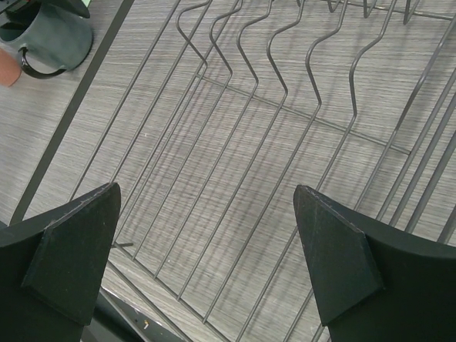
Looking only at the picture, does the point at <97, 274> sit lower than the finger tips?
yes
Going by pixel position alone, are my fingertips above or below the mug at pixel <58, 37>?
below
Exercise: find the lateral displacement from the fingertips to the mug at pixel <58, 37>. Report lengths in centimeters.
19.8 cm left
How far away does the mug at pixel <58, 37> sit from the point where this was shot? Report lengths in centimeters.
roughly 39.0 cm
